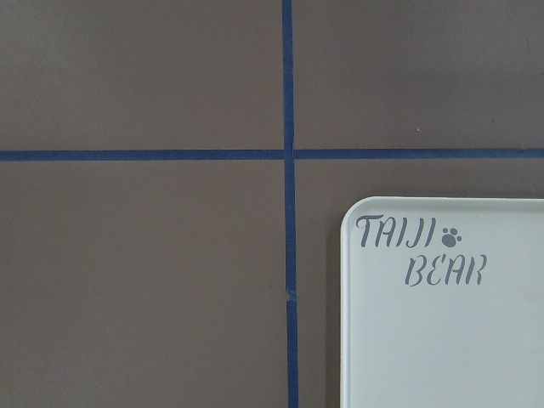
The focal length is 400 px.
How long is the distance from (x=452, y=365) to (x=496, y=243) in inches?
4.97

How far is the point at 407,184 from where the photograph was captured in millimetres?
387

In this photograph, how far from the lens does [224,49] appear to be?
38.4 centimetres

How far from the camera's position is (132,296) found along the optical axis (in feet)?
1.21

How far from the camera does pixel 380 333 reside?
377 mm

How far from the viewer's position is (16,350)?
0.36 meters

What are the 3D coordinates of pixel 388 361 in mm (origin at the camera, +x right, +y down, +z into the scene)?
(110, 148, 375)

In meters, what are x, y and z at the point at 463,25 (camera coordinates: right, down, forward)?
(0.192, -0.182, 0.396)

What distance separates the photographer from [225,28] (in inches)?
15.13

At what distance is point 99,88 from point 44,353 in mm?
252

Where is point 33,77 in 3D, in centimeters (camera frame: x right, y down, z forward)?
(-22.7, -12.2, 37.4)

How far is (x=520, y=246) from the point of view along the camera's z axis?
388 mm

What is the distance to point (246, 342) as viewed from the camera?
373mm

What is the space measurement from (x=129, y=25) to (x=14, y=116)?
13.9 centimetres

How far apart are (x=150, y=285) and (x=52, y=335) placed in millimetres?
100

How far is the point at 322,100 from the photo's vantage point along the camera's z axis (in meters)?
0.39

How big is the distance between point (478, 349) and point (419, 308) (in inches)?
2.75

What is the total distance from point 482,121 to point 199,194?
0.948 feet
